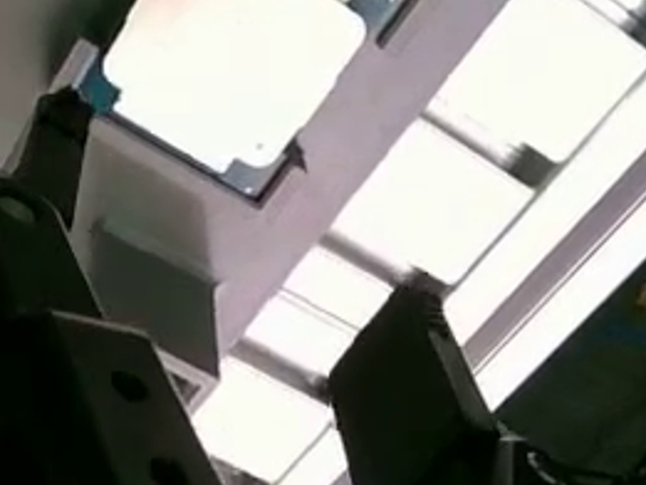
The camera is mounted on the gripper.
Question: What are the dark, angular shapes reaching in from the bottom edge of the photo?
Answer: Gripper fingers

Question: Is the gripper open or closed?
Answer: Open

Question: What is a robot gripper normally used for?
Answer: Grasping and holding objects

Question: Less than 5 in between the lens and the spot at <404, 124>? True or false?
Answer: false

Question: Of the spot at <585, 283> and the spot at <50, 127>, is the latter farther from the camera? True or false?
Answer: false

Question: Nearer to camera: the spot at <231, 48>, or the spot at <491, 476>?
Answer: Of the two, the spot at <231, 48> and the spot at <491, 476>, the one nearest the camera is the spot at <491, 476>.

